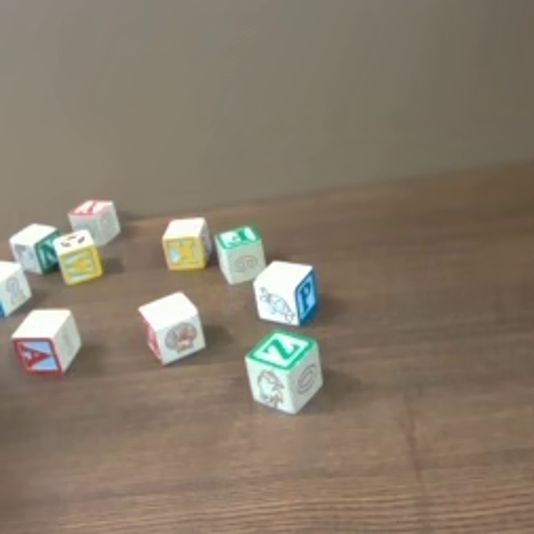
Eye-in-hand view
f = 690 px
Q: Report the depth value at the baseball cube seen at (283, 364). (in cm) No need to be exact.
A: about 37 cm
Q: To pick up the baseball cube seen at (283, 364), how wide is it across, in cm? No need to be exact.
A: about 4 cm
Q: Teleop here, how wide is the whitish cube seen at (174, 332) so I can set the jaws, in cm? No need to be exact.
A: about 3 cm
